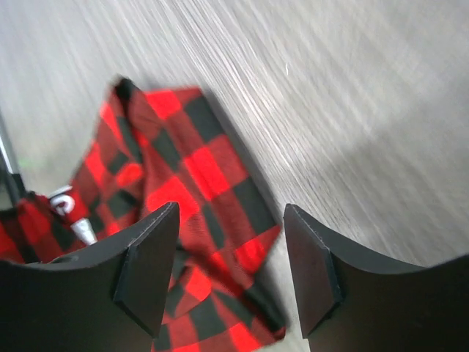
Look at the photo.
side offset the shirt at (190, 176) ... 3.3 cm to the left
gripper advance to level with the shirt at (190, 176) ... 6.6 cm
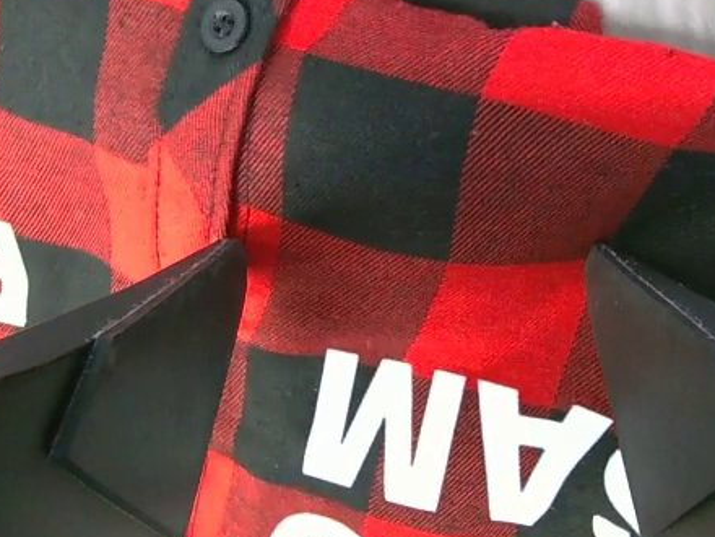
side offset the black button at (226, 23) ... 4.1 cm to the left
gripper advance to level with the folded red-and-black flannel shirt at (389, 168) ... 0.7 cm
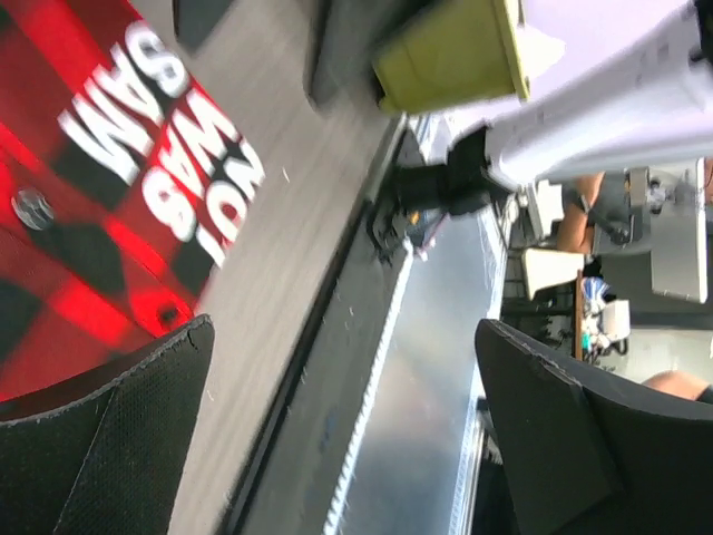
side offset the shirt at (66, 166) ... 12.7 cm to the left
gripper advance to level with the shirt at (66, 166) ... 8.0 cm
